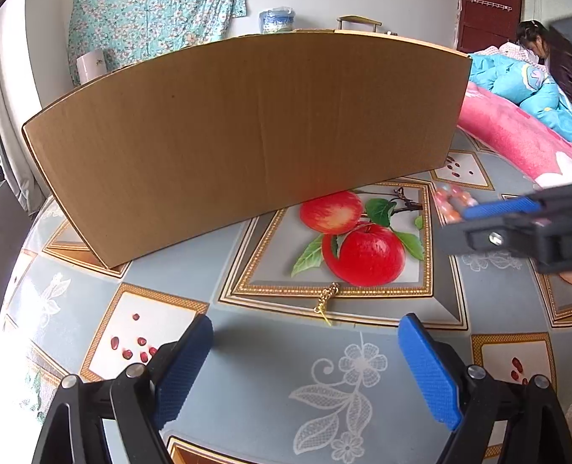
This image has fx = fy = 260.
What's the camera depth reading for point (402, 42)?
Estimated at 108 millimeters.
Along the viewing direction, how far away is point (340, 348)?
Around 105 millimeters.
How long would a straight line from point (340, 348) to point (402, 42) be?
Somewhere around 168 millimeters.
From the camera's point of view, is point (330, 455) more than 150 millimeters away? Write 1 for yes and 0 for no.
0
